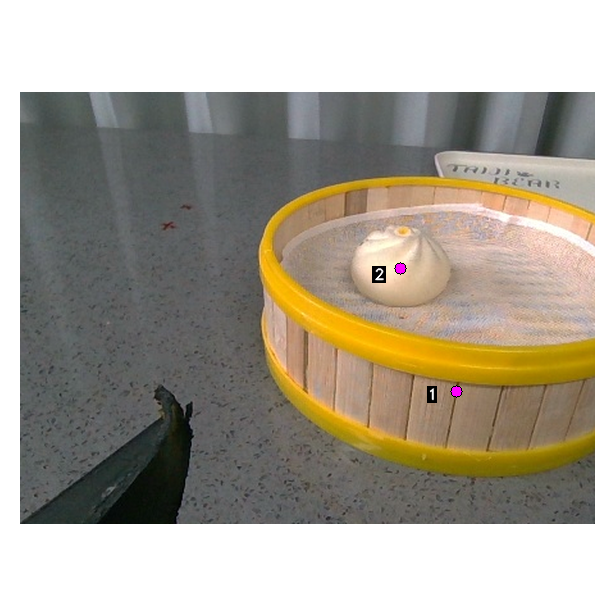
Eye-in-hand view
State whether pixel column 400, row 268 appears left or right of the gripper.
right
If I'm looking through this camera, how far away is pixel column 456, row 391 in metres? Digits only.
0.203
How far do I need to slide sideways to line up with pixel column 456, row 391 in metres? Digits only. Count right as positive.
0.033
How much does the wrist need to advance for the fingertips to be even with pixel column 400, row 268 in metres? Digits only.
0.179
